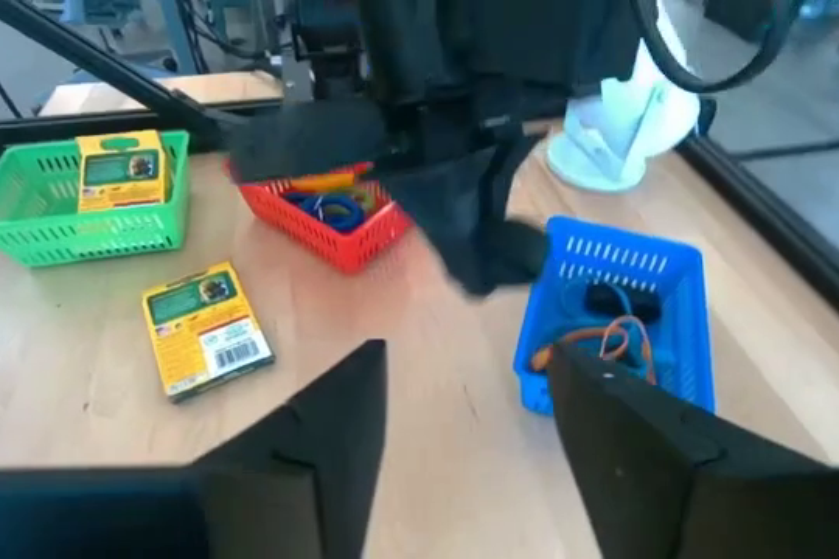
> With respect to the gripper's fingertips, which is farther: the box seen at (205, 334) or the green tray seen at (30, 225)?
The green tray
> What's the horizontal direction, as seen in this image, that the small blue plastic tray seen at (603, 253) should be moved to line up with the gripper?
Left
